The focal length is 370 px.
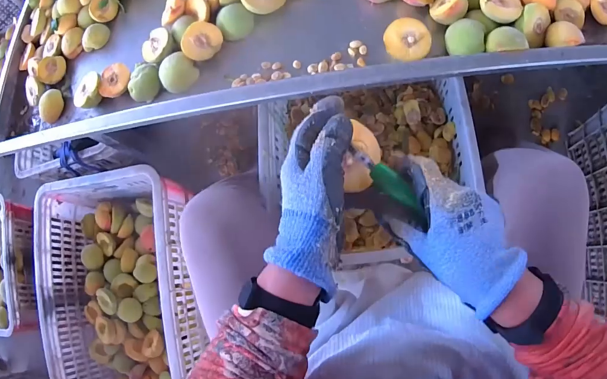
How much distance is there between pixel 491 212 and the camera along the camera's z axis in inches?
10.82

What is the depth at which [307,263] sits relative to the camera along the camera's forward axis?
272 millimetres

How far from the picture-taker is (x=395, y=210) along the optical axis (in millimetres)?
301

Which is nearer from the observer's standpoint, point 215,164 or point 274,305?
point 274,305

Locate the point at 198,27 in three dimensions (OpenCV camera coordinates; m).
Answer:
(-0.157, -0.236, 0.494)

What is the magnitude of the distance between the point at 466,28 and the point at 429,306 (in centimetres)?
36.4

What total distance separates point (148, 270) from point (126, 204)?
0.508 ft

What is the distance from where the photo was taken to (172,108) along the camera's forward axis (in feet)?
1.521

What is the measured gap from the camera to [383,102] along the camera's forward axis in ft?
2.381

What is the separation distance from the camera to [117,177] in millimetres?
632

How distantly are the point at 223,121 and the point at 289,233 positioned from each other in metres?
0.695

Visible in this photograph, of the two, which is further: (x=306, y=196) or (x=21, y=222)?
(x=21, y=222)

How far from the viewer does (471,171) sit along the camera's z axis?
545 millimetres

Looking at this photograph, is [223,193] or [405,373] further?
[223,193]

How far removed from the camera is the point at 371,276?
24.37 inches

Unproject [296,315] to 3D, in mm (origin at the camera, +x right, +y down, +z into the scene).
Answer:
(-6, 100, 283)

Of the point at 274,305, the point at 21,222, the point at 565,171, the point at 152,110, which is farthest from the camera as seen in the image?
the point at 21,222

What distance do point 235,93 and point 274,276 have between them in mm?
263

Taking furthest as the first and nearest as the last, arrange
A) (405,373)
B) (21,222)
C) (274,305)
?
(21,222)
(405,373)
(274,305)

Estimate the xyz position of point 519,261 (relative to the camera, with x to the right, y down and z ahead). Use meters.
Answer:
(0.164, 0.059, 0.245)

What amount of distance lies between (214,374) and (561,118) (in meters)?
0.950

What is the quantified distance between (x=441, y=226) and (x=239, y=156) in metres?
0.704

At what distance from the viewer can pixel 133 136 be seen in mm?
961
